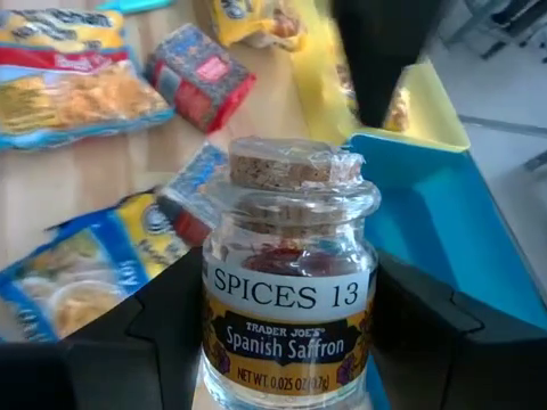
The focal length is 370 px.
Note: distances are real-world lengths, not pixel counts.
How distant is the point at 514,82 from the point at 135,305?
4.140m

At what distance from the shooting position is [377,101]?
15.6 cm

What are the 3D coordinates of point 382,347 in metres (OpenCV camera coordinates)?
(0.025, 0.033, 0.087)

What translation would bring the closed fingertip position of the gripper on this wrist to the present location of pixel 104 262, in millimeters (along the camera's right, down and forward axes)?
(-110, 18, 116)

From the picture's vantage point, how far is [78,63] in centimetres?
25.4

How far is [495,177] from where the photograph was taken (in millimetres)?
2480

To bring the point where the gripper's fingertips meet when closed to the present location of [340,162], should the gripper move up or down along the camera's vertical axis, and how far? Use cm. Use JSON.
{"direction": "up", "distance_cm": 2.7}

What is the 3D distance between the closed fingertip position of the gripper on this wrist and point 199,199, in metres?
0.161

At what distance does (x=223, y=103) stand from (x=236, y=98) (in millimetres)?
16

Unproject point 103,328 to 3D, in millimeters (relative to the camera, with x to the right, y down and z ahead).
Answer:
(-28, 20, 60)

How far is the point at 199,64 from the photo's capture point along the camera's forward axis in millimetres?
323

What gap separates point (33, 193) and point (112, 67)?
107 mm

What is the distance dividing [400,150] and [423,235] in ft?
0.361

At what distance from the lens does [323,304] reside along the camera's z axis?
7.2 centimetres

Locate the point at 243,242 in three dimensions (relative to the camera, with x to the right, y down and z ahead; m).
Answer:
(-0.006, 0.007, 0.075)

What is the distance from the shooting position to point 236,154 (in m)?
0.078

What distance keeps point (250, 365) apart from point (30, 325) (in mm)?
189

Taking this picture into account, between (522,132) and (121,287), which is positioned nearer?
(121,287)

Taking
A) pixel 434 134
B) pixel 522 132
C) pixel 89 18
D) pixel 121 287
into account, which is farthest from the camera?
pixel 522 132

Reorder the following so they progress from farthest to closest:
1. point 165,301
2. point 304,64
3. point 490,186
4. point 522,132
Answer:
point 522,132 > point 490,186 > point 304,64 > point 165,301

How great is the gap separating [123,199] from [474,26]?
138.54 inches

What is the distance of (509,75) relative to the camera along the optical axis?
3441mm

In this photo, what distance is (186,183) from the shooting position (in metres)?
0.257

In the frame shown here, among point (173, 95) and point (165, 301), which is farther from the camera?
point (173, 95)

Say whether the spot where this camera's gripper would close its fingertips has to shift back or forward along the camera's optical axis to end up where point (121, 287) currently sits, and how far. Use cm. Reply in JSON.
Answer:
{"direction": "forward", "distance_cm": 11.0}

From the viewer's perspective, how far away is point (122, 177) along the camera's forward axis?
0.286 m

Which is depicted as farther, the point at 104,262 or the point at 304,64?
the point at 304,64
